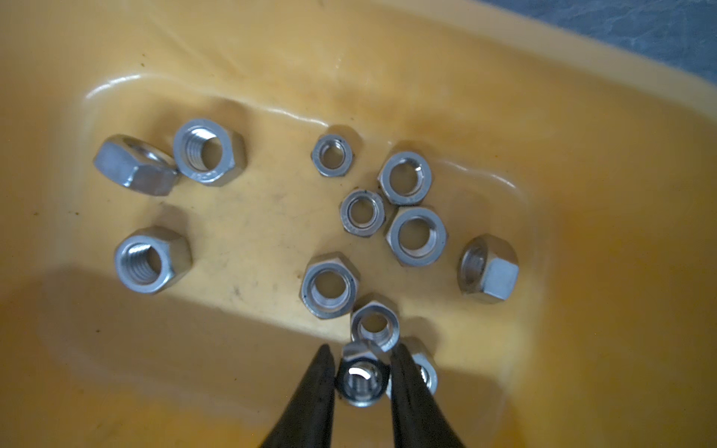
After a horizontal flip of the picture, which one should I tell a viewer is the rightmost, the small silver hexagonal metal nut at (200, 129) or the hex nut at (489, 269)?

the small silver hexagonal metal nut

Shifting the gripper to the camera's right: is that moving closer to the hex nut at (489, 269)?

yes

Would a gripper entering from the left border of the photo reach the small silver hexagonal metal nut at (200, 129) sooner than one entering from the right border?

yes

